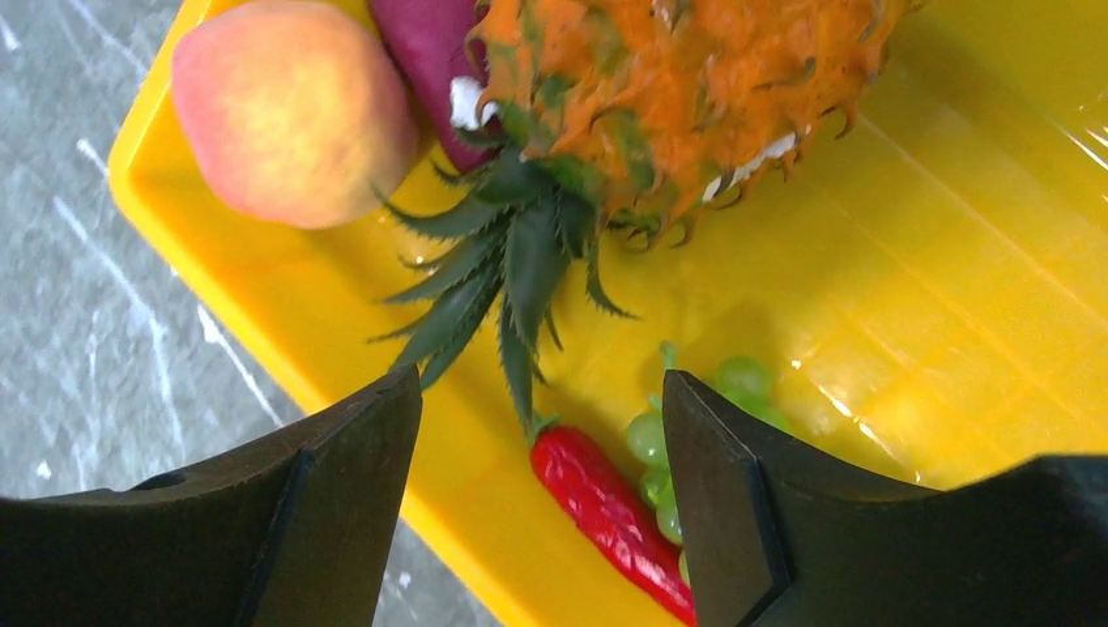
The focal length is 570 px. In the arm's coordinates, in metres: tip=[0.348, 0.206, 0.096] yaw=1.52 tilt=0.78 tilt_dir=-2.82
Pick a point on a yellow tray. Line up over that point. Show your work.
Yellow tray: at (902, 273)
Going straight down, the gripper lands at: (620, 329)
Gap right in the image: about 0.097 m
Gap up in the image: about 0.025 m
Image right, in the arm's axes = (cos(yaw), sin(yaw)) = (cos(1.52), sin(1.52)) = (0.051, 0.999)
Image up, in the arm's axes = (-sin(yaw), cos(yaw)) = (-0.999, 0.051)
Move = gap right * image right + gap up * image up = 0.097 * (0.051, 0.999) + 0.025 * (-0.999, 0.051) = (-0.020, 0.098) m
New position = tip + move = (0.348, 0.206) + (-0.020, 0.098) = (0.328, 0.304) m
Distance to move = sqrt((-0.020)^2 + 0.098^2) = 0.100 m
Already lined up (within 0.02 m)? 0.100 >= 0.02, so no
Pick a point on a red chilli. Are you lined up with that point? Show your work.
Red chilli: at (579, 476)
Going straight down, the gripper lands at: (620, 329)
Gap right in the image: about -0.008 m
Gap up in the image: about -0.051 m
Image right, in the arm's axes = (cos(yaw), sin(yaw)) = (cos(1.52), sin(1.52)) = (0.051, 0.999)
Image up, in the arm's axes = (-sin(yaw), cos(yaw)) = (-0.999, 0.051)
Move = gap right * image right + gap up * image up = -0.008 * (0.051, 0.999) + (-0.051) * (-0.999, 0.051) = (0.051, -0.011) m
New position = tip + move = (0.348, 0.206) + (0.051, -0.011) = (0.399, 0.195) m
Distance to move = sqrt(0.051^2 + (-0.011)^2) = 0.052 m
Lined up (within 0.02 m)? 0.052 >= 0.02, so no
